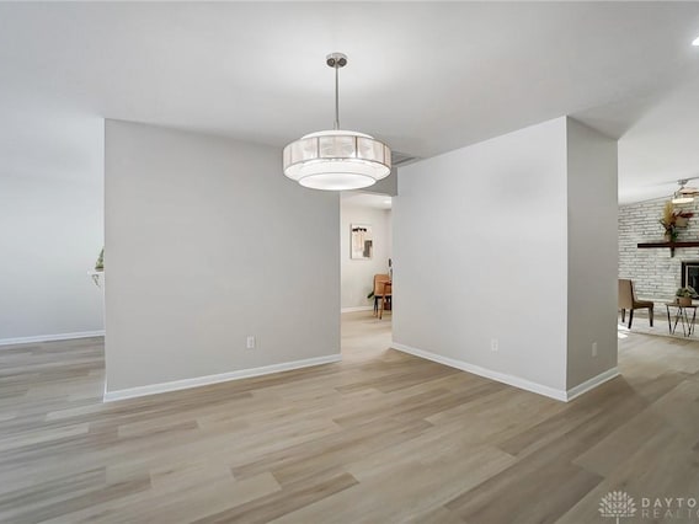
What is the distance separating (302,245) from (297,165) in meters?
2.21

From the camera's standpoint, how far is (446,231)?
4.25m

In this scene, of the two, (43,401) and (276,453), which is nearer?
(276,453)

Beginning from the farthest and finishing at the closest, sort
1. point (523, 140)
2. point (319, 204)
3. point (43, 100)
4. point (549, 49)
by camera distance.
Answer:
1. point (319, 204)
2. point (523, 140)
3. point (43, 100)
4. point (549, 49)

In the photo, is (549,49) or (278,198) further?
(278,198)

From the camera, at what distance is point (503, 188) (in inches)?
143

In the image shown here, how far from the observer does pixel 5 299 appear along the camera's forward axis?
199 inches

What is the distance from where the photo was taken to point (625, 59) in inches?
87.7

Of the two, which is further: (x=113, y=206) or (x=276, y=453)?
(x=113, y=206)

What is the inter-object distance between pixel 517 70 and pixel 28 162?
19.7ft

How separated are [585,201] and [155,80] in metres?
3.95

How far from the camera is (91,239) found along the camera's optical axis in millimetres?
5680

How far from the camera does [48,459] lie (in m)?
2.17

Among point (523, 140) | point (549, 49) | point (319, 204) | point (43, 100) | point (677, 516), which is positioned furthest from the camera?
point (319, 204)

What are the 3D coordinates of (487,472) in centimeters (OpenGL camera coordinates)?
(85, -130, -207)

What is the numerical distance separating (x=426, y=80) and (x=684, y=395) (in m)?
3.82

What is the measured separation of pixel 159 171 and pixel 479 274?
11.9ft

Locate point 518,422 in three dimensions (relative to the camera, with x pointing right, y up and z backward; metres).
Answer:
(1.37, -1.30, -2.72)

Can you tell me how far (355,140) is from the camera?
1861 mm

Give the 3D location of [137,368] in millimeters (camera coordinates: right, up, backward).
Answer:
(-2079, -1039, -3194)

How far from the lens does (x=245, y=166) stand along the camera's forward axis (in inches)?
148

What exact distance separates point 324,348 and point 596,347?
300 centimetres

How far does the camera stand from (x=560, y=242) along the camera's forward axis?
317cm
